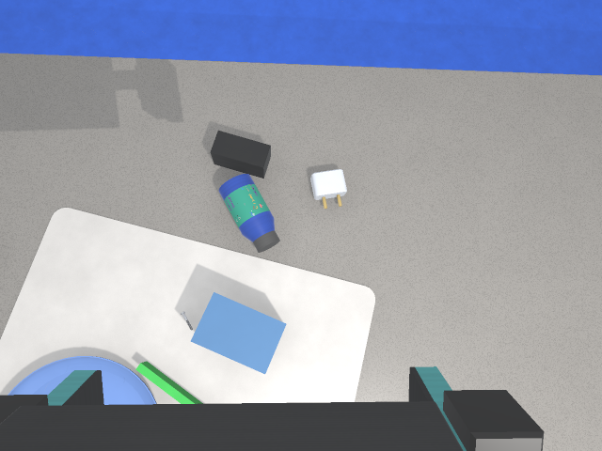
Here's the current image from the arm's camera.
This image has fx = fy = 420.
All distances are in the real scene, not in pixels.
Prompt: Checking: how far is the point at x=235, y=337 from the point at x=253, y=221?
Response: Around 13 cm

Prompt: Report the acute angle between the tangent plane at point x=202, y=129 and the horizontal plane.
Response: Around 0 deg

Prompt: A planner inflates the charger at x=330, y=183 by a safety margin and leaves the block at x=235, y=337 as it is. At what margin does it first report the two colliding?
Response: Around 15 cm

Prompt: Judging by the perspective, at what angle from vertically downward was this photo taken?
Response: Around 14 deg

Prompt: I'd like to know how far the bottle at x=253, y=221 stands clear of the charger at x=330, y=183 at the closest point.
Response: Around 6 cm

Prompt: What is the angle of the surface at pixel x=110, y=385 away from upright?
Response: Around 90 deg

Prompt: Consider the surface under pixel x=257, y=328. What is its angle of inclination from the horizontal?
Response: Around 0 deg

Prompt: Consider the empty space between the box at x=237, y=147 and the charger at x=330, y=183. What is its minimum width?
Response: Around 6 cm

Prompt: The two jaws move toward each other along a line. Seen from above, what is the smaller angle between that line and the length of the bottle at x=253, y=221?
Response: Around 61 deg

